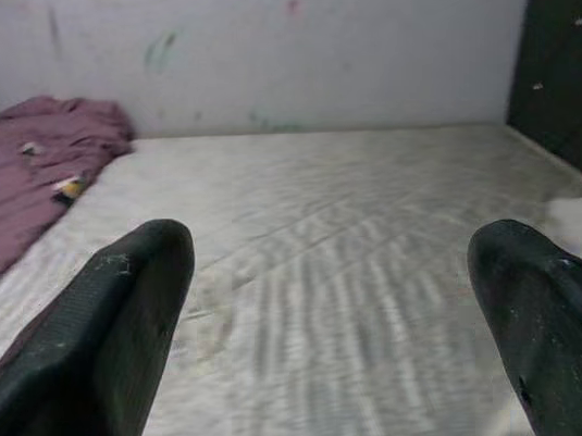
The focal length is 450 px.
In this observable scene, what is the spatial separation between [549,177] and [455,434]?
31.95 inches

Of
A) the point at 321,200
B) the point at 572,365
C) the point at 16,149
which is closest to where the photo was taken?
the point at 572,365

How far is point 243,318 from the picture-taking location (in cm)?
68.1

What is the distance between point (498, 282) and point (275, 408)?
501 millimetres

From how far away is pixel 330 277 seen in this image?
0.757 m

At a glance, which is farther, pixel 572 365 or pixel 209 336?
pixel 209 336

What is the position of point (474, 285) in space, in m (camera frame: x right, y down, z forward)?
(0.042, 0.015, 0.100)

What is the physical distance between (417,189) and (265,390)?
0.652 meters

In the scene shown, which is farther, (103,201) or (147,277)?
(103,201)

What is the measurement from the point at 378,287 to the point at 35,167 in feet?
3.127

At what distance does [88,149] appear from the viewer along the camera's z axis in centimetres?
126.0

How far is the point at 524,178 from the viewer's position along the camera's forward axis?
1070 millimetres

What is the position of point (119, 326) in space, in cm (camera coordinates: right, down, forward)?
(-2.5, 1.6, 6.6)

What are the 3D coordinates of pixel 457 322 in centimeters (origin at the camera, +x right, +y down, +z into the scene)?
(24.7, 15.5, 65.0)

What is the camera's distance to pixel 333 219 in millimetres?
937

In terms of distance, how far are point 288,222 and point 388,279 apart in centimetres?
26.9

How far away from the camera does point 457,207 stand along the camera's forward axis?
962mm

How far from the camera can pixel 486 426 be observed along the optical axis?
49.8 cm

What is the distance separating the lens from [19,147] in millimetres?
1249

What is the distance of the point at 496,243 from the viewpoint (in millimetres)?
89

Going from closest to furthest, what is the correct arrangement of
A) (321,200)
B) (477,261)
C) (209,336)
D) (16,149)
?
(477,261) < (209,336) < (321,200) < (16,149)

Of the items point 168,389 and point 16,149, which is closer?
point 168,389
